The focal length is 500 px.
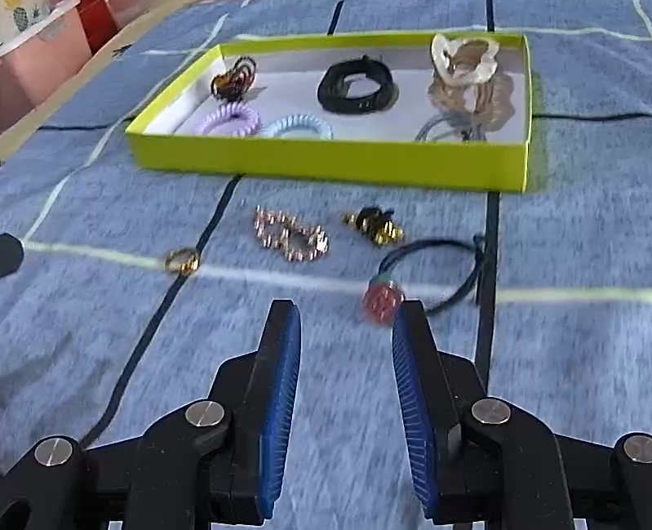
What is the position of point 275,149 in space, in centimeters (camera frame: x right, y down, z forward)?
(-3.1, -6.9, 29.7)

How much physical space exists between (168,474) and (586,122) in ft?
1.082

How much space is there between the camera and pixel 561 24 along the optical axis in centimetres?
39.9

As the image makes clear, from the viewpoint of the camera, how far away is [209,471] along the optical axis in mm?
73

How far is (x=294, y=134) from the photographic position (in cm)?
34.4

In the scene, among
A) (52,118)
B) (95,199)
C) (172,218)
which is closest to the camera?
(172,218)

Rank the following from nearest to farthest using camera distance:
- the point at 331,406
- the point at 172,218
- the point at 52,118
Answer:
the point at 331,406
the point at 172,218
the point at 52,118

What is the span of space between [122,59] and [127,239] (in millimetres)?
359

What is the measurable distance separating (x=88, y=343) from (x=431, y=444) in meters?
0.228

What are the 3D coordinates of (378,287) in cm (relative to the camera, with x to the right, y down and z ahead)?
(2.4, 1.0, 22.9)

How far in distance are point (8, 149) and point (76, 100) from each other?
735 millimetres

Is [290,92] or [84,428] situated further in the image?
[290,92]

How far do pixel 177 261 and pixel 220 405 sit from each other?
0.693ft

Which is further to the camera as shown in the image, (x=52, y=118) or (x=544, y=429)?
(x=52, y=118)

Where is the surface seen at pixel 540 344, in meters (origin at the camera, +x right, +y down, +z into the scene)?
(0.092, 0.037, 0.202)

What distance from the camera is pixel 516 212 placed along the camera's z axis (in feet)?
0.841

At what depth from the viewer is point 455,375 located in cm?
9.2

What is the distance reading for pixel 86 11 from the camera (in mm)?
1446

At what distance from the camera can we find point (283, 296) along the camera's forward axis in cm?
25.1

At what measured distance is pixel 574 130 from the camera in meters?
0.296

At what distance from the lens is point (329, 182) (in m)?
0.303

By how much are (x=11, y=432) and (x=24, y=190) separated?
247 millimetres

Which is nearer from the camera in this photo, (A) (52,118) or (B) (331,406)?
(B) (331,406)
